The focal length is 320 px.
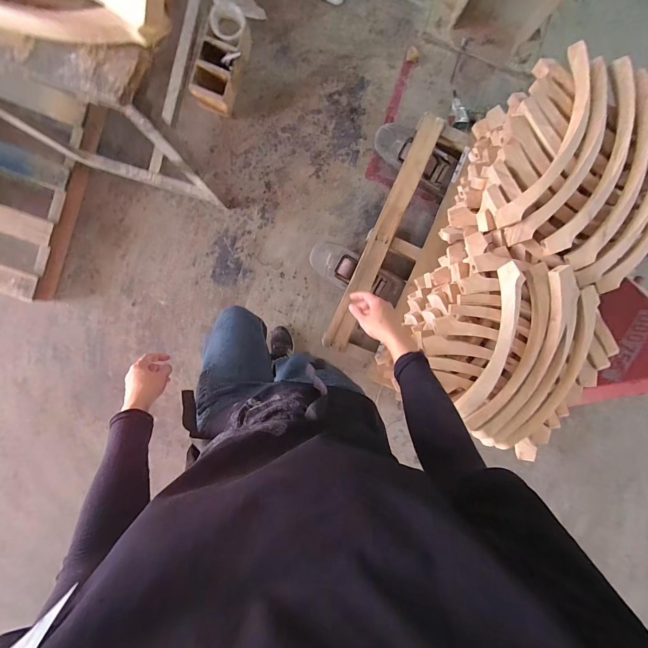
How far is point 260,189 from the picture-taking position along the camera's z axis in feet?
4.22

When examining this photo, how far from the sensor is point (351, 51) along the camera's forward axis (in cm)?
122.3

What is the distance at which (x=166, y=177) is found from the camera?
1171 millimetres

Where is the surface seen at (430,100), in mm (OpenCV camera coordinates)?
(434, -908, 1291)

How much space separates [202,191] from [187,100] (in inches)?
13.63

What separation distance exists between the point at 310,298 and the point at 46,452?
4.208 feet

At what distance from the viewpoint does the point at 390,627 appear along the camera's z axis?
162 millimetres

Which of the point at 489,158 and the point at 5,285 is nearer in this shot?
the point at 489,158

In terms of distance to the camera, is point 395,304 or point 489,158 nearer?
point 489,158

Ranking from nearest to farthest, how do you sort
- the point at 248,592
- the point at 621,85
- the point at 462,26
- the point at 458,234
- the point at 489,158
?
the point at 248,592
the point at 621,85
the point at 489,158
the point at 458,234
the point at 462,26

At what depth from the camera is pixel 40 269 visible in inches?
45.75

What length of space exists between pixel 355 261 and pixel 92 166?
102.3 cm

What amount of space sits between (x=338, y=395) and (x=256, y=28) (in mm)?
1412

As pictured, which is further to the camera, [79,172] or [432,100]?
[432,100]

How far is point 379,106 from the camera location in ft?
4.14

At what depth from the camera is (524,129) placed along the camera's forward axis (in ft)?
2.69

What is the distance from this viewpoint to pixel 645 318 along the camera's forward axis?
46.44 inches

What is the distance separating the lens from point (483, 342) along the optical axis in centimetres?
93.6

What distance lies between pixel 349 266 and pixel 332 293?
0.14 meters

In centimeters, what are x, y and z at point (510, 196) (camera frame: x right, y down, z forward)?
(48.4, -33.0, 82.1)

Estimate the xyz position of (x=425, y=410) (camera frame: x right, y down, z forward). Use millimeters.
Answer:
(140, 120, 439)

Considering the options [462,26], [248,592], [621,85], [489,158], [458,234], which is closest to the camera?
[248,592]

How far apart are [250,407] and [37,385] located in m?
1.37
